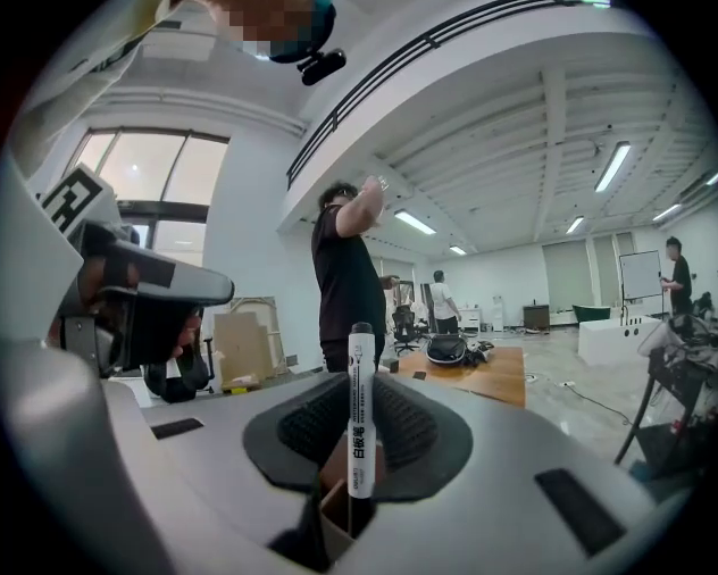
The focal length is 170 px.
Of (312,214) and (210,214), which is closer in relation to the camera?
(210,214)

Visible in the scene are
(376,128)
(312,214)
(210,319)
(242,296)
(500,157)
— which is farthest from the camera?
(312,214)

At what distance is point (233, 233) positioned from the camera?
7.841 ft

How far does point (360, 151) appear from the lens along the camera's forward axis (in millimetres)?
1368

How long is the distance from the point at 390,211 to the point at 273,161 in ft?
8.32

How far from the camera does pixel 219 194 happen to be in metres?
2.22

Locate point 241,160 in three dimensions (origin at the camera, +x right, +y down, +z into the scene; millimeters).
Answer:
(-2164, -2321, 2393)

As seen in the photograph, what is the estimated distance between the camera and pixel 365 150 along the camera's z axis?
135.4 cm

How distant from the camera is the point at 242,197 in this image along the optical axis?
2.46 metres

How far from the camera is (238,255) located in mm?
2434

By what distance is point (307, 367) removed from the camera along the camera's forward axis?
2.94 metres

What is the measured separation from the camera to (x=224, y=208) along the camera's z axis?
7.485ft

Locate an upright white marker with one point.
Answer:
(360, 416)

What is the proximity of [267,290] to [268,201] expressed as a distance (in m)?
1.62

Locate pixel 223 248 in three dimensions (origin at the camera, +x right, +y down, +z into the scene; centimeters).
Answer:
(-213.4, -61.5, 228.5)

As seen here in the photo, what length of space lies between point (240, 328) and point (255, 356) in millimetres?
454

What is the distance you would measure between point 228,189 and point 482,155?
12.381 feet

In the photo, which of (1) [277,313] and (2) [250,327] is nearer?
(2) [250,327]
